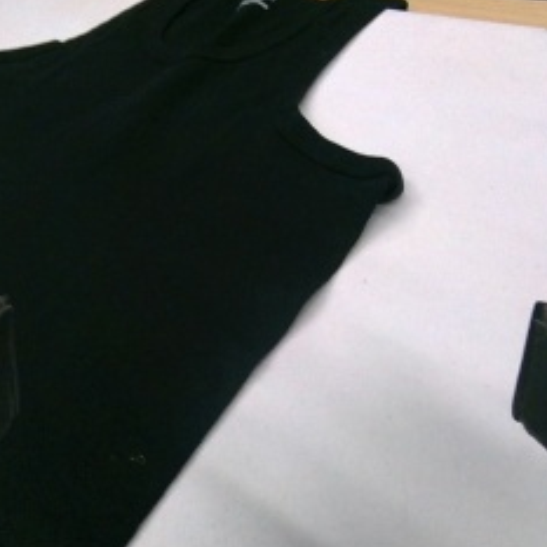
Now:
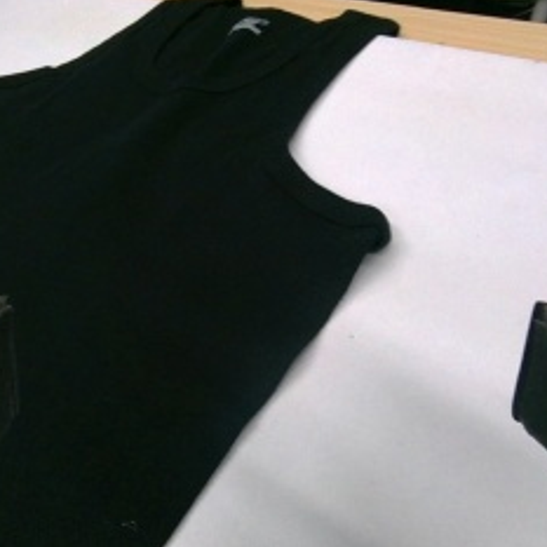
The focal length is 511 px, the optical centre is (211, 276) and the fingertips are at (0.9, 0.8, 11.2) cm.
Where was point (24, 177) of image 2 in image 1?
[31, 140]
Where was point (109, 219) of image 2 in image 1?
[116, 176]
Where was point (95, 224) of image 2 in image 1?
[102, 181]
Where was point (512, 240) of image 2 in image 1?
[525, 191]
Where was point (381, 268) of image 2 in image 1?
[393, 218]
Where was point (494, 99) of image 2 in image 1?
[504, 63]
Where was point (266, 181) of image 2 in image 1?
[275, 139]
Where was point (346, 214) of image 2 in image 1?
[356, 167]
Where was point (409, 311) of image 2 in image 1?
[423, 255]
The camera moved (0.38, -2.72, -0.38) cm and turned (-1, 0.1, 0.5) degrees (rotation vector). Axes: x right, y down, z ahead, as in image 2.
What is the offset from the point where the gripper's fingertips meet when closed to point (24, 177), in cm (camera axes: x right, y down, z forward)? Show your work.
Same point in image 1: (31, 140)
Lens distortion: small
Without the rotation = (31, 140) rotated by (1, -0.1, -0.5) degrees = (28, 132)
Parallax in y = 132 - 177 = -45 px
Pixels from centre = 132 - 276 = -144 px
Depth = (focal length * move down - pixels from centre * move ahead) / parallax = (511 * (-2.72) - (-144) * (-0.38)) / (-45) = (-1389.92 - 54.72) / (-45) = -1444.64 / (-45) = 32.1 cm
Right of the camera = (x - centre x) * depth / focal length = (24 - 211) * 32.1 / 511 = -11.7 cm
Down from the camera = (y - centre y) * depth / focal length = (177 - 276) * 32.1 / 511 = -6.2 cm
From the fingertips = (right, down, depth) - fingertips = (-11.7, -6.2, 32.1) - (0.9, 0.8, 11.2) = (-12.6, -7.0, 20.9) cm
Between the fingers? no
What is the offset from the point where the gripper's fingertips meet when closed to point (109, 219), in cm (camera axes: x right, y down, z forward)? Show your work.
Same point in image 1: (116, 176)
Lens distortion: small
Without the rotation = (116, 176) rotated by (1, -0.1, -0.5) degrees = (114, 168)
Parallax in y = 168 - 219 = -51 px
Pixels from centre = 168 - 276 = -108 px
Depth = (focal length * move down - pixels from centre * move ahead) / parallax = (511 * (-2.72) - (-108) * (-0.38)) / (-51) = (-1389.92 - 41.04) / (-51) = -1430.96 / (-51) = 28.1 cm
Right of the camera = (x - centre x) * depth / focal length = (109 - 211) * 28.1 / 511 = -5.6 cm
Down from the camera = (y - centre y) * depth / focal length = (219 - 276) * 28.1 / 511 = -3.1 cm
From the fingertips = (right, down, depth) - fingertips = (-5.6, -3.1, 28.1) - (0.9, 0.8, 11.2) = (-6.5, -3.9, 16.9) cm
Between the fingers? no
